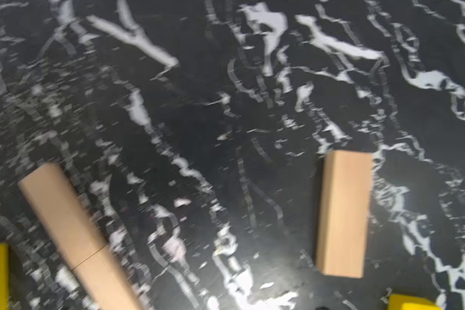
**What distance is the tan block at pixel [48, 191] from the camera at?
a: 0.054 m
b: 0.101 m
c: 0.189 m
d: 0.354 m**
c: 0.189 m

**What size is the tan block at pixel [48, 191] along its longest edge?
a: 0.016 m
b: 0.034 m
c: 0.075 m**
c: 0.075 m

